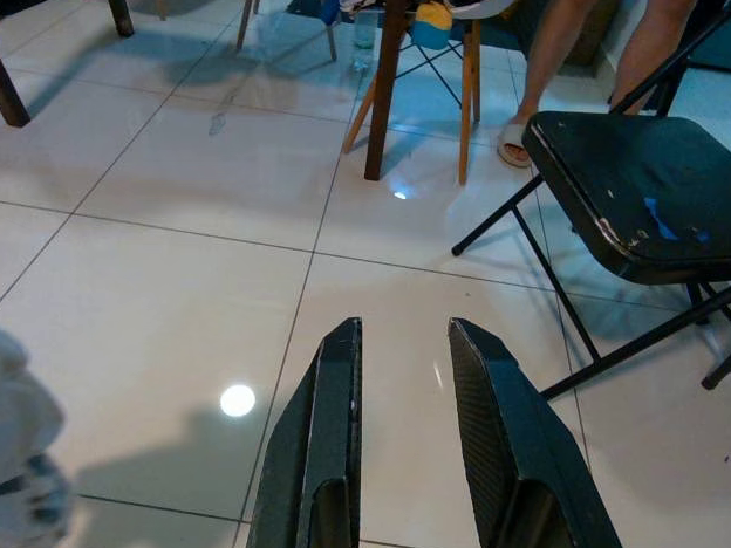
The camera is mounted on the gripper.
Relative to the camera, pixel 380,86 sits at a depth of 107 cm.
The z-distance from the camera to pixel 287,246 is 109 cm.
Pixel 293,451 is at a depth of 7 cm.
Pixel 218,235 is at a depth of 109 cm.
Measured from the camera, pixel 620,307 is 107 cm away.
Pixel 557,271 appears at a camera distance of 113 cm.
